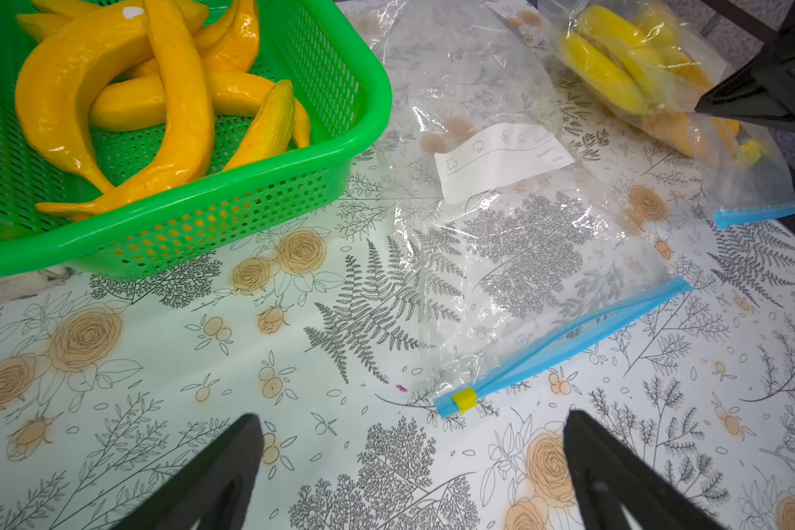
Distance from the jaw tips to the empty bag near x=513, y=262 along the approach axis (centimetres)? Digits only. 18.7
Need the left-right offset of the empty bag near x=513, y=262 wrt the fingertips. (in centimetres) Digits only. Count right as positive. 9.5
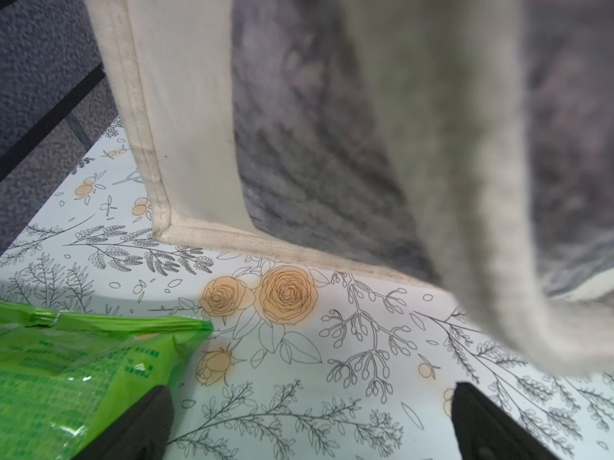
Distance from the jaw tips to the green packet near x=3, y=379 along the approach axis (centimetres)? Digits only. 1.1
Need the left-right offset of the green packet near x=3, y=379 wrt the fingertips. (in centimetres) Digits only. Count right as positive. -11.4
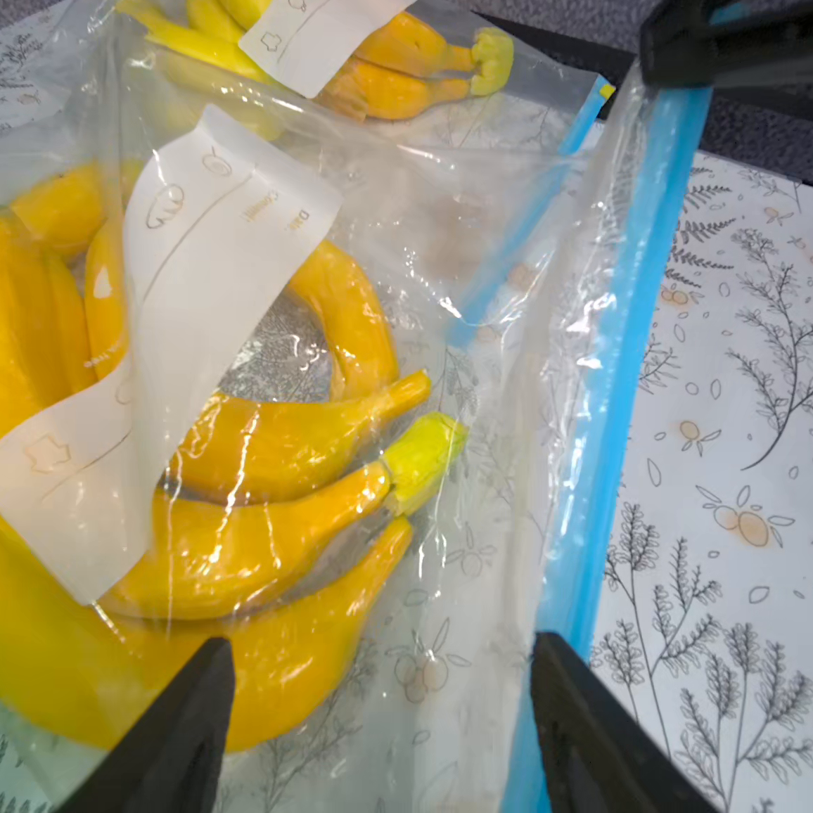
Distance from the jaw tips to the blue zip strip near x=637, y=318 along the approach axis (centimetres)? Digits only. 4.4
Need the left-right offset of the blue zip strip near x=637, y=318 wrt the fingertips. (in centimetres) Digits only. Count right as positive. 6.1
